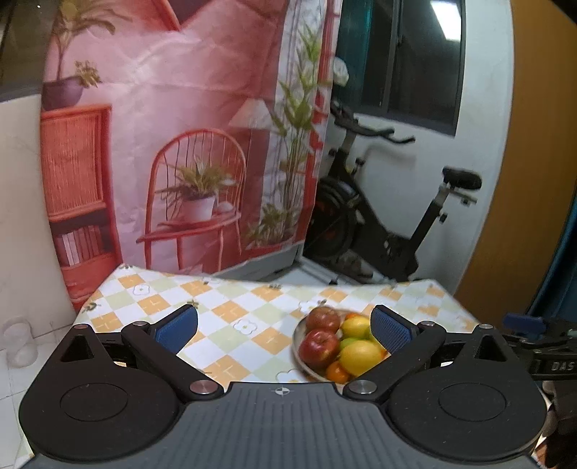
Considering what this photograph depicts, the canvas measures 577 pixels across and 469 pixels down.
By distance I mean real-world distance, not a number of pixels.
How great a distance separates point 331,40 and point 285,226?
1.007m

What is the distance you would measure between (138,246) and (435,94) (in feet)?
5.606

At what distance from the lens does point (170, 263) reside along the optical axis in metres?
0.927

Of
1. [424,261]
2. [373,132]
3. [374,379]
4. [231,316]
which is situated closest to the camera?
[374,379]

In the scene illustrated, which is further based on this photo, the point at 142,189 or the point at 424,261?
the point at 424,261

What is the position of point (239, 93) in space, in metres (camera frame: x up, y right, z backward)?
(0.541, -0.156, -0.854)

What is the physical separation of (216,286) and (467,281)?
870 millimetres

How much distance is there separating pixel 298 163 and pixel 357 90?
907 mm

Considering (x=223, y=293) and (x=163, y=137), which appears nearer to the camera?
(x=223, y=293)

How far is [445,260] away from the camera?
1.383 metres

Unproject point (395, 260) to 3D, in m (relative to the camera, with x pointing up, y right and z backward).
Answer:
(-0.083, 0.583, -1.318)

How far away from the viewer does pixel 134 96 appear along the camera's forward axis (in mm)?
593

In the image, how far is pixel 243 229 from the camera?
1151 mm

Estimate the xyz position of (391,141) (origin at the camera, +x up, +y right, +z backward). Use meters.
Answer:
(0.584, 0.614, -1.366)

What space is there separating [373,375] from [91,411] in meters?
0.071

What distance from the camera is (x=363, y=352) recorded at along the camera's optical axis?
0.347 metres

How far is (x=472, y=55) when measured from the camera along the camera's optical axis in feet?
3.055

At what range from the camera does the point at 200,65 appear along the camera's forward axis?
0.693 metres

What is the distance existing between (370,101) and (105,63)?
159.9 cm

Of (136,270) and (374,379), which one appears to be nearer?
(374,379)

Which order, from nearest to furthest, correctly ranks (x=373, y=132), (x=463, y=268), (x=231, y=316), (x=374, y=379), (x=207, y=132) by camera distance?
(x=374, y=379)
(x=231, y=316)
(x=207, y=132)
(x=373, y=132)
(x=463, y=268)

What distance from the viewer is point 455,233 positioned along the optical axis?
1308 mm

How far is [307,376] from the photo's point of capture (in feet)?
1.277
